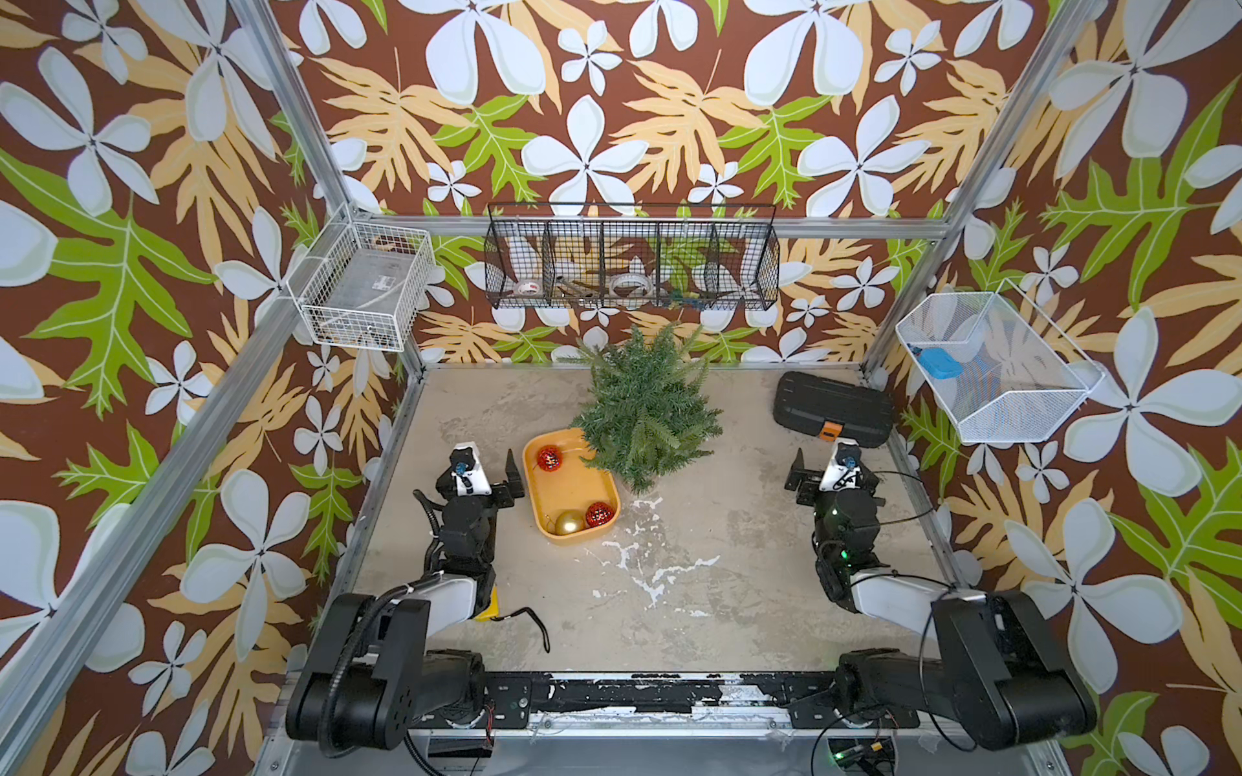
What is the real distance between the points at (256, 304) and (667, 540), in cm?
79.4
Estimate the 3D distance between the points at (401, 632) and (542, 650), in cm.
41.2
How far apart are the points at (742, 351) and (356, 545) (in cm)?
100.9
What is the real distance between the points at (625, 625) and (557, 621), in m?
0.12
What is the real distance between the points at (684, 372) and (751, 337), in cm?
48.0
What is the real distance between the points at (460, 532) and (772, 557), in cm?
59.5
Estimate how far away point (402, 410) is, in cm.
119.6
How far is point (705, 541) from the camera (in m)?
0.93
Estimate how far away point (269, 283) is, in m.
0.74
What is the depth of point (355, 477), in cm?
99.5
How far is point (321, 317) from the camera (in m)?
0.76
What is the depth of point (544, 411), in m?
1.15
